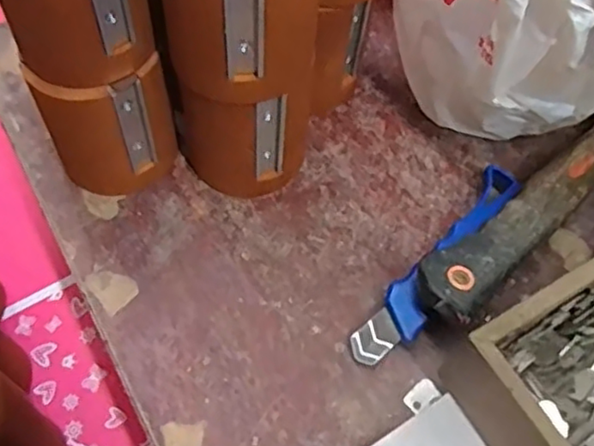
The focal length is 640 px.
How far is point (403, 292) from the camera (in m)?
0.376
